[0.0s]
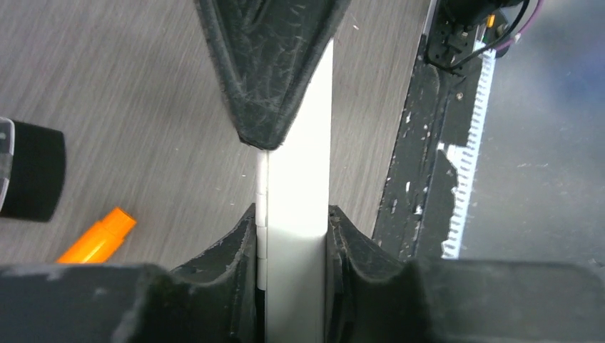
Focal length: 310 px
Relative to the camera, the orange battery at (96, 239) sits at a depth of 11.2 inches.
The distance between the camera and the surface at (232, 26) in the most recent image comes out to 3.5 inches.
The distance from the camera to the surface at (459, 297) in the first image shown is 1.3 inches.
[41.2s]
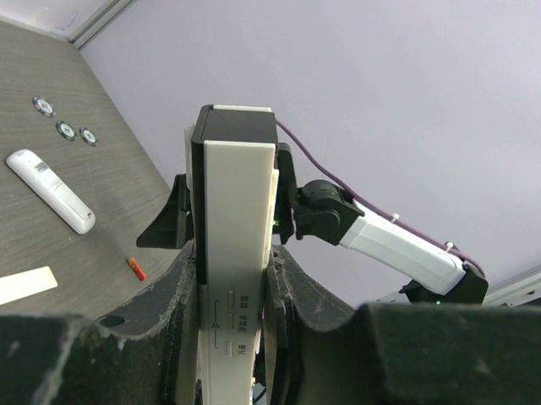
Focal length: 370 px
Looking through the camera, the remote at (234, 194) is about 3.9 inches away.
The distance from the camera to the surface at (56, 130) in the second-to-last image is 12.1 inches.
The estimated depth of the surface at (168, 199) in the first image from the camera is 13.0 inches.
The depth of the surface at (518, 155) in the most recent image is 31.0 inches.
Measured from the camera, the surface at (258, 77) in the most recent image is 32.3 inches away.
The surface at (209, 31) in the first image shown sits 3.5 inches from the camera.
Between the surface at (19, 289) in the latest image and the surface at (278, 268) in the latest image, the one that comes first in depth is the surface at (278, 268) in the latest image.
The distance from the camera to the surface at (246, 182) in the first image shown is 14.0 inches.
